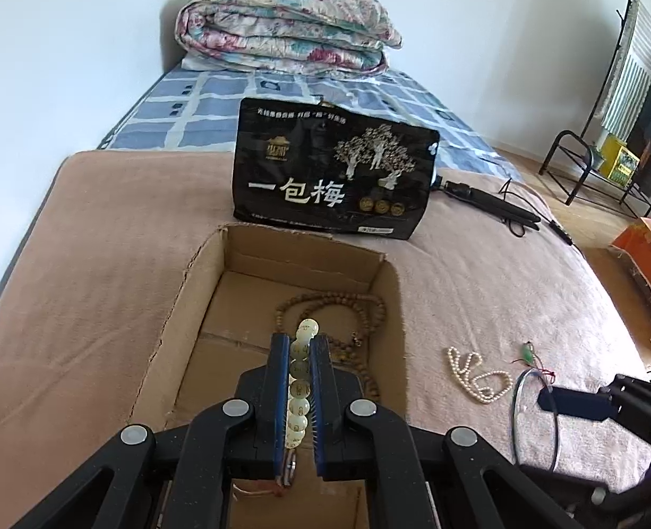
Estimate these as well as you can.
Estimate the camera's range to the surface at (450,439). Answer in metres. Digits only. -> 0.070
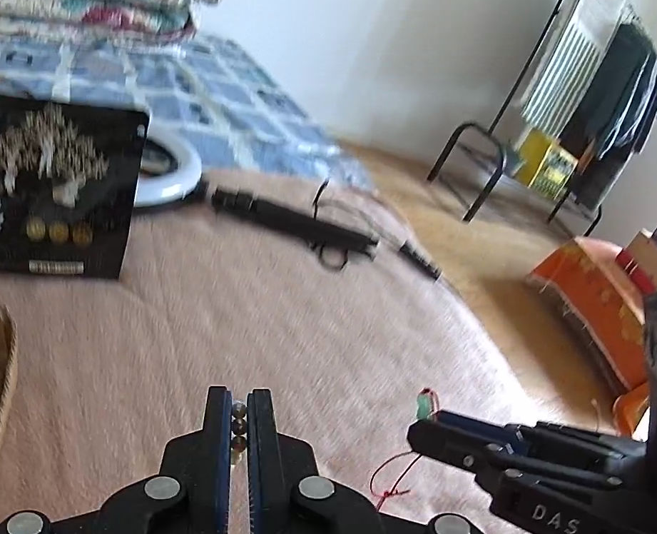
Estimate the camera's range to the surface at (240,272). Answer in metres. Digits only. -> 0.433
